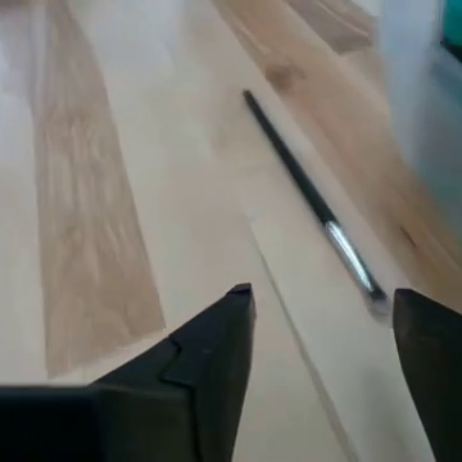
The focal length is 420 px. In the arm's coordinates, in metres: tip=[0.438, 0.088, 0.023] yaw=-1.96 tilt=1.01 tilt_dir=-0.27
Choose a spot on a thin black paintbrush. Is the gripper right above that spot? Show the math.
Thin black paintbrush: pixel (333, 230)
Going straight down, the gripper lands at: (338, 356)
Offset right in the image ≈ 0.002 m
Offset up in the image ≈ 0.051 m
Image right, in the arm's axes = (cos(yaw), sin(yaw)) = (cos(-1.96), sin(-1.96)) = (-0.379, -0.925)
Image up, in the arm's axes = (-sin(yaw), cos(yaw)) = (0.925, -0.379)
Move = offset right × image right + offset up × image up = 0.002 × (-0.379, -0.925) + 0.051 × (0.925, -0.379) = (0.046, -0.021) m
Target = tip + move = (0.438, 0.088) + (0.046, -0.021) = (0.484, 0.067) m
Length of the move = √(0.046² + (-0.021)²) = 0.051 m
Lined up (within 0.02 m)? 0.051 ≥ 0.02, so no
